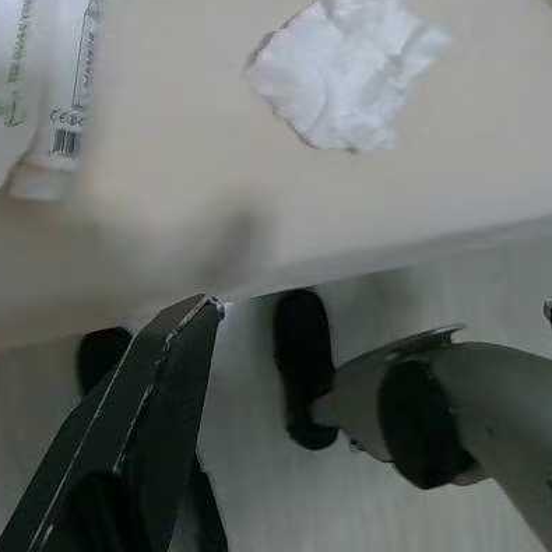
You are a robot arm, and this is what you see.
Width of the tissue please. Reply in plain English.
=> From the image, the width of the tissue is estimated at 6.8 cm.
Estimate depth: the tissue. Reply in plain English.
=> The camera's distance to the tissue comes out to 26.9 cm.
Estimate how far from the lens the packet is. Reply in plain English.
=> The packet is at a depth of 18.9 cm.
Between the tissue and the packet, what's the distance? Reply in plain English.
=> The packet lies at a distance from the tissue of about 13.1 cm.
